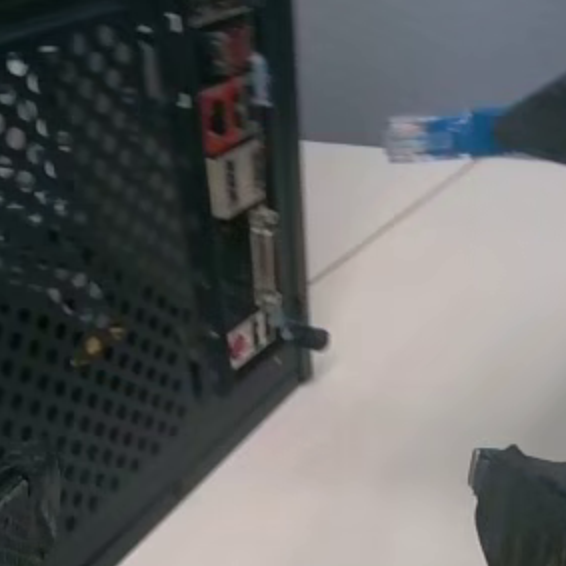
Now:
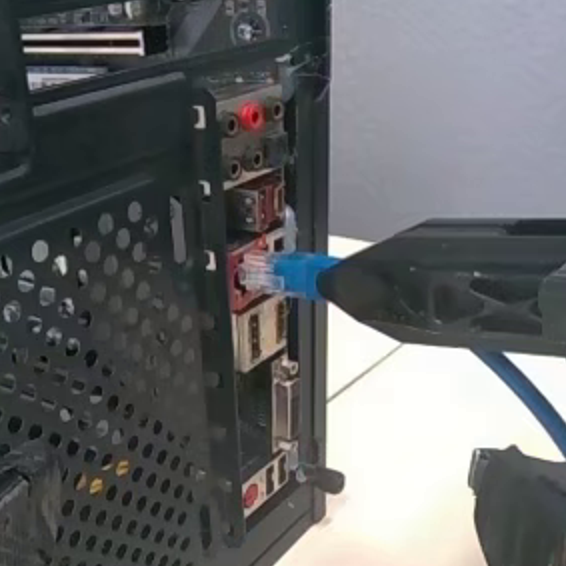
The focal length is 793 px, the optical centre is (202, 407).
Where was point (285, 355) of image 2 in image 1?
[263, 204]
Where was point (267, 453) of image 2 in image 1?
[250, 304]
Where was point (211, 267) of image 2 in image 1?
[183, 105]
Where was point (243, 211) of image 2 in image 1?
[210, 52]
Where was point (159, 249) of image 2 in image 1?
[131, 79]
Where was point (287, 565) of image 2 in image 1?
[279, 422]
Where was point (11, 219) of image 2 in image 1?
out of view
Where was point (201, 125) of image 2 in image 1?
out of view
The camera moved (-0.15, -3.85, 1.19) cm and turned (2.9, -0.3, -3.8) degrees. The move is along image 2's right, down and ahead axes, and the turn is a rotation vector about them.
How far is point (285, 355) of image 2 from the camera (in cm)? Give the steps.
Match in image 1: (263, 204)
Lens distortion: small
Corrected for the turn = (263, 204) rotated by (-2.9, 0.3, 3.8) degrees = (278, 251)
Disparity in y = 251 − 355 = -104 px
Pixels from centre = 251 − 407 = -156 px
Depth = (focal length × move down − pixels from centre × move ahead) ÷ disparity = (793 × (-3.85) − (-156) × 1.19) ÷ (-104) = (-3053.05 − (-185.64)) ÷ (-104) = -2867.41 ÷ (-104) = 27.6 cm
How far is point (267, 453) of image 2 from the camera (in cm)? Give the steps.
Match in image 1: (250, 304)
Lens distortion: small
Corrected for the turn = (250, 304) rotated by (-2.9, 0.3, 3.8) degrees = (259, 348)
Disparity in y = 348 − 453 = -105 px
Pixels from centre = 348 − 407 = -59 px
Depth = (focal length × move down − pixels from centre × move ahead) ÷ disparity = (793 × (-3.85) − (-59) × 1.19) ÷ (-105) = (-3053.05 − (-70.21)) ÷ (-105) = -2982.84 ÷ (-105) = 28.4 cm
